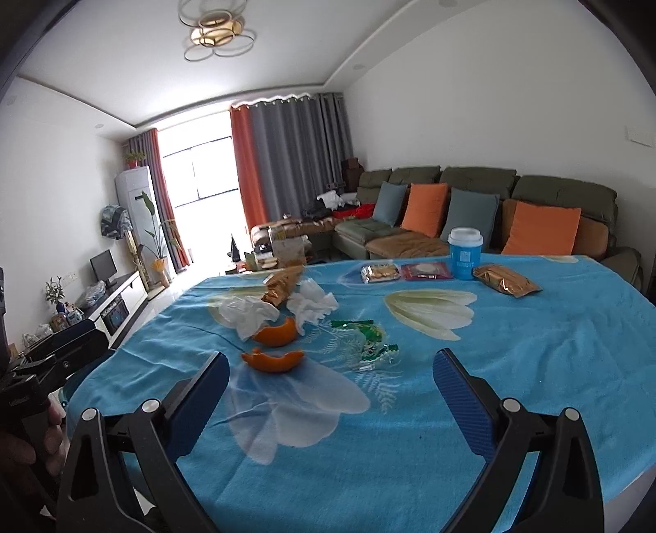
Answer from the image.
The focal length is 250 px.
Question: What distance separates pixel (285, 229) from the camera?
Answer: Around 2.02 m

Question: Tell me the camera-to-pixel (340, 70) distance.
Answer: Around 2.38 m

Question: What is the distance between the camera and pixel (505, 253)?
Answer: Around 1.09 m

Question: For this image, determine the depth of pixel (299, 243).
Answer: Around 1.25 m

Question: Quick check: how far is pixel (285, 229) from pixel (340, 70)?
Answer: Around 2.40 m

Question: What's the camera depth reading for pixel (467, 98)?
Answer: Around 1.38 m

